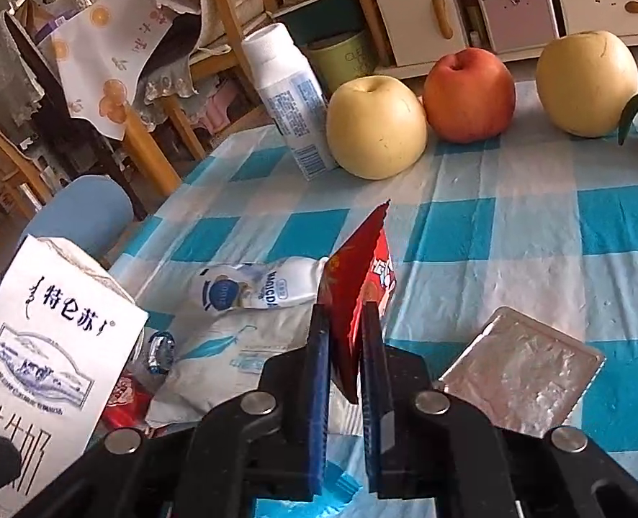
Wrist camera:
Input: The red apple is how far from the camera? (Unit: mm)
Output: I'd estimate 293 mm.
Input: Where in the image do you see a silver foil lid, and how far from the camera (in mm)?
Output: <525, 370>, 178 mm
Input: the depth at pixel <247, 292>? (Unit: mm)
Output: Estimated at 267 mm.
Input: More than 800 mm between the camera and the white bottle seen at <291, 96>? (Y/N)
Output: N
